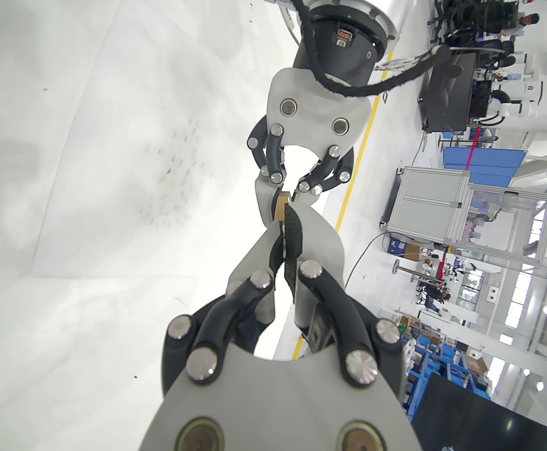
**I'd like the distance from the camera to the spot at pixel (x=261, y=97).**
13.3 inches.

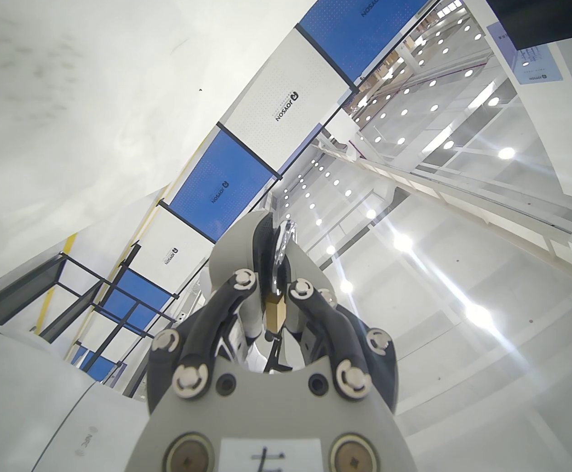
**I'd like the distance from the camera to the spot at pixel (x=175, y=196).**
128.5 inches.

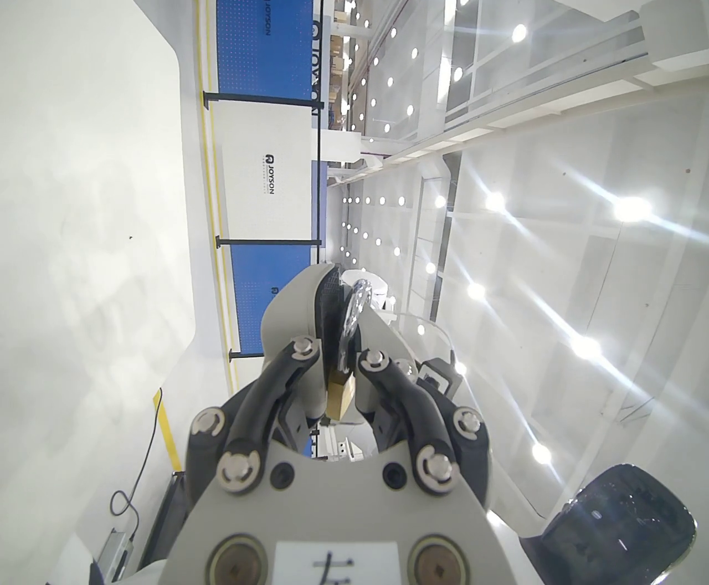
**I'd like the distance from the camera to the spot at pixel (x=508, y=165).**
278.5 inches.

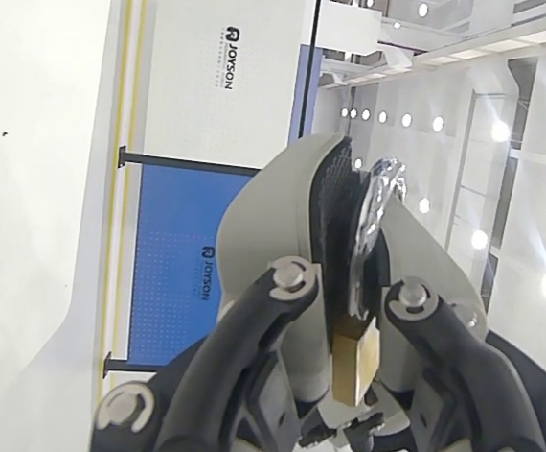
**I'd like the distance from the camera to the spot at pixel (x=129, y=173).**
126.0 inches.

